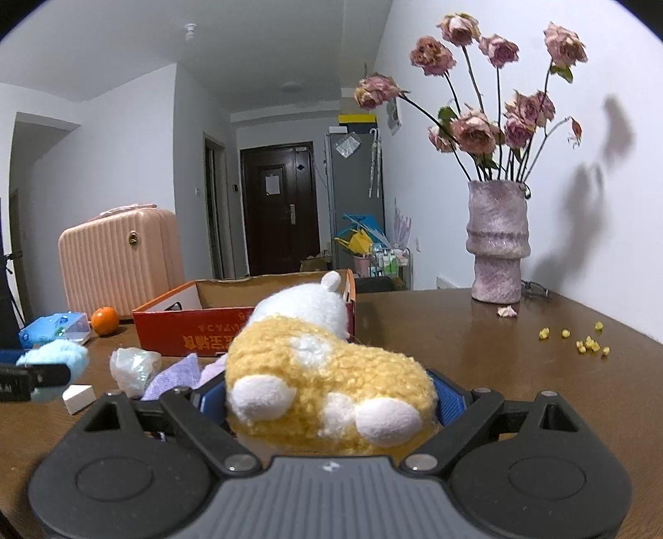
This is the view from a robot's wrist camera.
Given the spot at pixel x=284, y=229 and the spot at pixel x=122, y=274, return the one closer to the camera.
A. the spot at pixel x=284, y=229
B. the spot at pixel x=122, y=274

B

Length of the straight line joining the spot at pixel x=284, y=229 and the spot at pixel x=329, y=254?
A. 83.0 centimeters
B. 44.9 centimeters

A

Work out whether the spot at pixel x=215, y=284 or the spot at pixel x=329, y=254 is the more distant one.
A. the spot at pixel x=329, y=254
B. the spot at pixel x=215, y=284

A

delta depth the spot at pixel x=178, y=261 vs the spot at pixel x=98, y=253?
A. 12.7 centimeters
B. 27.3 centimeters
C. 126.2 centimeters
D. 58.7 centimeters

A

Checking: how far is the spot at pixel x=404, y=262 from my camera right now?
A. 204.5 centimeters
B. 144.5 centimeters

A

